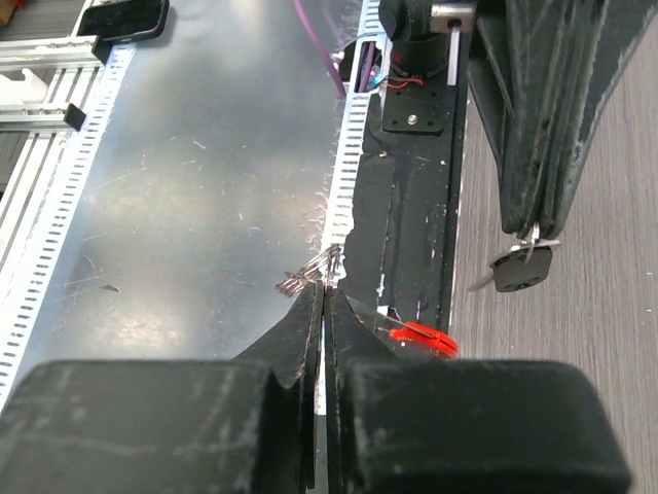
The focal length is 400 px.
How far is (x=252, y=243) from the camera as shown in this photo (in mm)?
452

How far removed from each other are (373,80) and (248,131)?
167 millimetres

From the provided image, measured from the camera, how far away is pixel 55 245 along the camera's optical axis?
506 mm

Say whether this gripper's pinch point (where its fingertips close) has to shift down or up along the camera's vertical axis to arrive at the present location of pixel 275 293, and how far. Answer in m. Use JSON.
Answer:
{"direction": "down", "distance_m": 0.032}

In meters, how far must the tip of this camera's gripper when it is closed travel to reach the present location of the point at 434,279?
0.275

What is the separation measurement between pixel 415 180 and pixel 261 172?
180 millimetres

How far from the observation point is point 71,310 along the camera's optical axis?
1.550ft

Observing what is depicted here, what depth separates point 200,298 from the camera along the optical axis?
0.444 meters

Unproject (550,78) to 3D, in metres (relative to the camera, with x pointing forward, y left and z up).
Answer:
(0.113, -0.063, 0.048)

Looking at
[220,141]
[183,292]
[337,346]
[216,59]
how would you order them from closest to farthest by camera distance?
[337,346] → [183,292] → [220,141] → [216,59]

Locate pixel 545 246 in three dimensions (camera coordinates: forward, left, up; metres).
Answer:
(0.134, -0.072, 0.000)

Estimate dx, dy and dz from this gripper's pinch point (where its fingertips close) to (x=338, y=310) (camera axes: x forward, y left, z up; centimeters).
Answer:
(-3.5, -0.5, 0.0)

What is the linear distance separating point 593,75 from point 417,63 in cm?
37.3

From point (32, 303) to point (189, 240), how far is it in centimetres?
21.5

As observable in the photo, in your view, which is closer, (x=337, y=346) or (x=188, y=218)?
(x=337, y=346)

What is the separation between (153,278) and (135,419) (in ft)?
1.548

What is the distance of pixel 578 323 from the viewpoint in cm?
36.5

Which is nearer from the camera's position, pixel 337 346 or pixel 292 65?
pixel 337 346

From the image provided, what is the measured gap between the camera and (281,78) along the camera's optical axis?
0.519m

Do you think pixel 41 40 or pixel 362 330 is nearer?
pixel 362 330

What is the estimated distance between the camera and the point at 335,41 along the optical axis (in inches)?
20.53

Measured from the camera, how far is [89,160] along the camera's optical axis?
539 mm

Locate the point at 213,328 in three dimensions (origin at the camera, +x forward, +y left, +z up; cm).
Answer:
(43.0, 12.5, -8.8)

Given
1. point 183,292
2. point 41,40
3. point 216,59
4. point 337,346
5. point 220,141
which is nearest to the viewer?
point 337,346

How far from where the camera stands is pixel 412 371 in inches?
1.34

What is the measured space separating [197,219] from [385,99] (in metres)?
0.264

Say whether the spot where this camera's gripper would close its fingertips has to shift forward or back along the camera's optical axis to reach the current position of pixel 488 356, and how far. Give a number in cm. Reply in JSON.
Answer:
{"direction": "forward", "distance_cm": 22.2}
